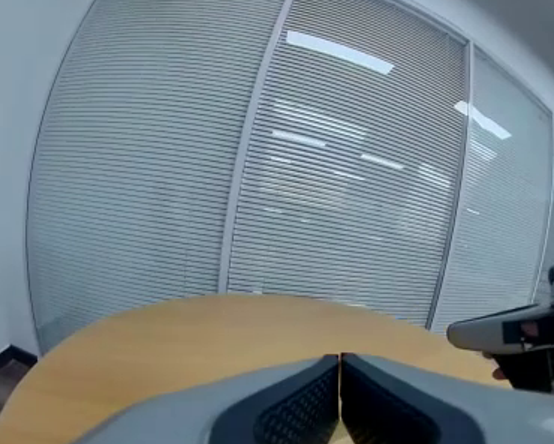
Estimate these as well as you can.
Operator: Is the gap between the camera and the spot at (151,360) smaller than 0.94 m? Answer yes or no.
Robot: yes
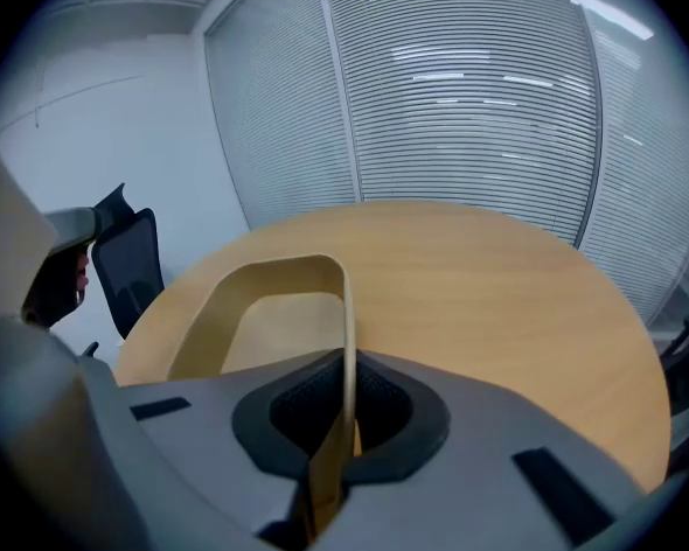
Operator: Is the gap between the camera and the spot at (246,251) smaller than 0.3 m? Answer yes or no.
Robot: no
